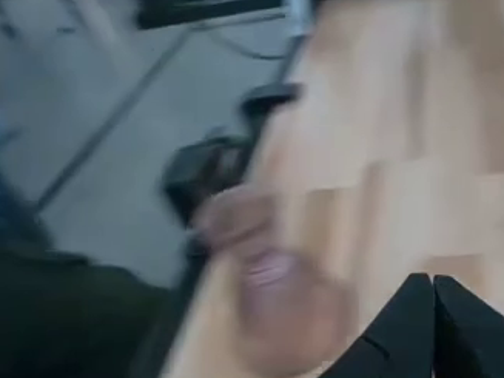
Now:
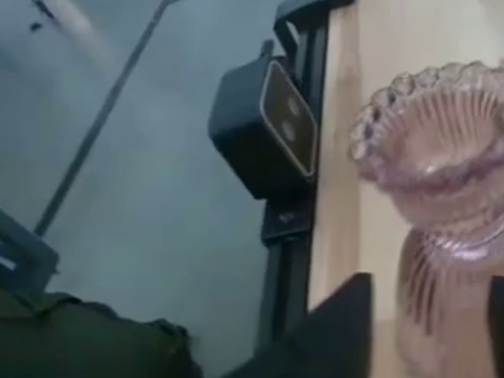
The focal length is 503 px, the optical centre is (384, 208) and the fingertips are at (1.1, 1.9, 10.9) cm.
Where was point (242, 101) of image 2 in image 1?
[185, 172]
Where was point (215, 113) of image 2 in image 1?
[167, 175]
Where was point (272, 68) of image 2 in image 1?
[207, 152]
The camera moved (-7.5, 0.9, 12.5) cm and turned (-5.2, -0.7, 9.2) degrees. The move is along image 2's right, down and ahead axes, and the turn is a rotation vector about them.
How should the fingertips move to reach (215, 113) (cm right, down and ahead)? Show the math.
Same point in image 1: (167, 175)
Lens distortion: small
Corrected for the turn = (167, 175) rotated by (5.2, 0.7, -9.2) degrees = (167, 164)
Shift in y = 164 - 113 = 51 px
Pixels from centre = 164 - 208 = -44 px
Depth = (focal length · move down - pixels from centre · move ahead) / shift = (503 · 0.9 - (-44) · 12.5) / 51 = (452.7 - (-550)) / 51 = 1002.7 / 51 = 19.7 cm
Right of the camera = (x - centre x) · depth / focal length = (215 - 384) · 19.7 / 503 = -6.6 cm
Down from the camera = (y - centre y) · depth / focal length = (113 - 208) · 19.7 / 503 = -3.7 cm
Offset = (right, down, depth) - fingertips = (-6.6, -3.7, 19.7) - (1.1, 1.9, 10.9) = (-7.7, -5.6, 8.8) cm
Is that point where the fingertips would close? no
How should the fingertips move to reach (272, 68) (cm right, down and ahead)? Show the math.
Same point in image 1: (207, 152)
Lens distortion: small
Corrected for the turn = (207, 152) rotated by (5.2, 0.7, -9.2) degrees = (201, 135)
Shift in x = 201 - 272 = -71 px
Pixels from centre = 201 - 384 = -183 px
Depth = (focal length · move right - pixels from centre · move ahead) / shift = (503 · (-7.5) - (-183) · 12.5) / (-71) = (-3772.5 - (-2287.5)) / (-71) = -1485 / (-71) = 20.9 cm
Right of the camera = (x - centre x) · depth / focal length = (272 - 384) · 20.9 / 503 = -4.7 cm
Down from the camera = (y - centre y) · depth / focal length = (68 - 208) · 20.9 / 503 = -5.8 cm
Offset = (right, down, depth) - fingertips = (-4.7, -5.8, 20.9) - (1.1, 1.9, 10.9) = (-5.8, -7.7, 10.0) cm
Is that point where the fingertips would close? no
